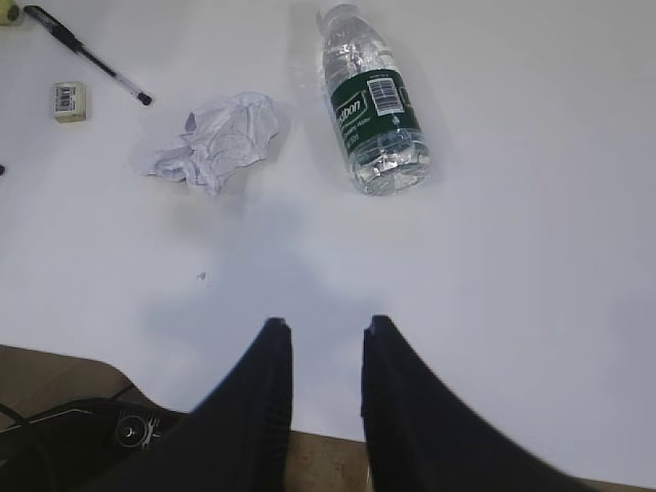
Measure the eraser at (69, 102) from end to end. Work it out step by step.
Physical span: about 3.4 cm
Opposite edges: (69, 82), (69, 122)
Span in the image = 122 - 82 = 40 px
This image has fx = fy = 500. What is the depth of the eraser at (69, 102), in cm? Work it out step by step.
Distance from the camera = focal length * physical span / span in the image = 500 * 3.4 / 40 = 42.5 cm
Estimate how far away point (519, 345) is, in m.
0.384
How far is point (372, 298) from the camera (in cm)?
39.1
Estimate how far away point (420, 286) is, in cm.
39.6
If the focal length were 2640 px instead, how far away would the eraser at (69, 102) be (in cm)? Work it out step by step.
Distance from the camera = focal length * physical span / span in the image = 2640 * 3.4 / 40 = 224.4 cm
